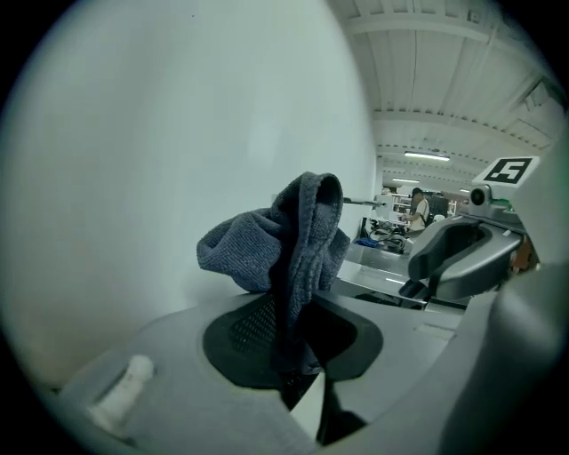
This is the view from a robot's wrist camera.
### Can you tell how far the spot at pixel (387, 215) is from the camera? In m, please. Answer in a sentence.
Looking through the camera, the spot at pixel (387, 215) is about 3.10m away.

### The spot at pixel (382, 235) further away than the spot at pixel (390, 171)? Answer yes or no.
no

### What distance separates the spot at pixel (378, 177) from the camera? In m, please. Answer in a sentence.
The camera is separated from the spot at pixel (378, 177) by 3.52m.

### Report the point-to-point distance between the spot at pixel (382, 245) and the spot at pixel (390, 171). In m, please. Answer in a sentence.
distance from the spot at pixel (382, 245) to the spot at pixel (390, 171) is roughly 4.88m

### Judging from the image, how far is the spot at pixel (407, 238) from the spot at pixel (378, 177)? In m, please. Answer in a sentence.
The distance separating the spot at pixel (407, 238) and the spot at pixel (378, 177) is roughly 3.83m.

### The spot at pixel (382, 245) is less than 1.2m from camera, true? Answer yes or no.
yes

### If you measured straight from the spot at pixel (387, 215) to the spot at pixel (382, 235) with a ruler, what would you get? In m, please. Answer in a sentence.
In the real scene, the spot at pixel (387, 215) and the spot at pixel (382, 235) are separated by 2.92m, point to point.

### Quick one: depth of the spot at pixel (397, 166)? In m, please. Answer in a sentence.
The spot at pixel (397, 166) lies at roughly 3.58m from the camera.

